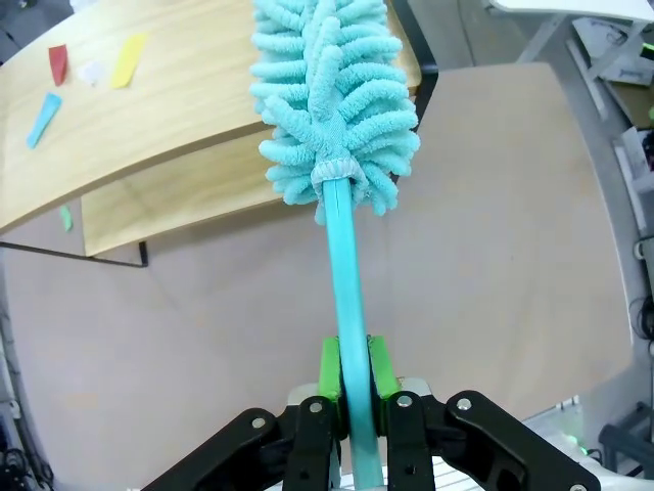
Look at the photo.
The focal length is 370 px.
1. Do you think the surface at (248, 360) or the surface at (242, 74) is closer to the camera? Answer in a sentence.
Pretty sure it's the surface at (242, 74).
2. Do you think the surface at (635, 221) or the surface at (518, 175) is closer to the camera? Answer in a sentence.
Pretty sure it's the surface at (518, 175).
3. Do you think the surface at (321, 92) or the surface at (601, 418) is closer to the camera? Answer in a sentence.
Pretty sure it's the surface at (321, 92).
4. Range to the surface at (607, 158) in centimetres? Answer in a sentence.
The camera is 140.2 cm from the surface at (607, 158).
